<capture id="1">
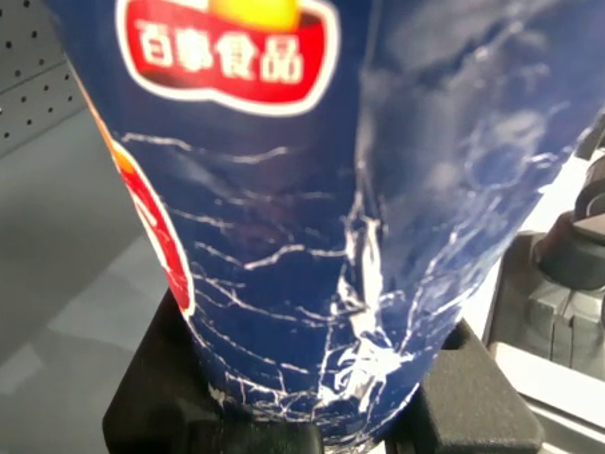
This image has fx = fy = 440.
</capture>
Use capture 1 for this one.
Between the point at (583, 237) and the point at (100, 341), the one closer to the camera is the point at (100, 341).
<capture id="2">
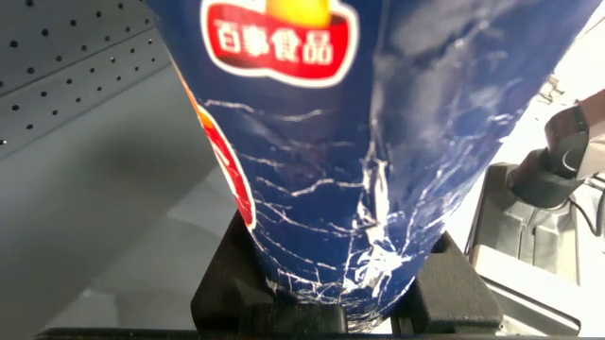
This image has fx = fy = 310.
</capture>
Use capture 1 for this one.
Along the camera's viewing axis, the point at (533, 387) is 0.453 metres out.
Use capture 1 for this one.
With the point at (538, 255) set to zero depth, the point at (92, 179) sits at -0.193 metres.
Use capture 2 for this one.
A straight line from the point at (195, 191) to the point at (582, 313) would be 0.507 metres long.
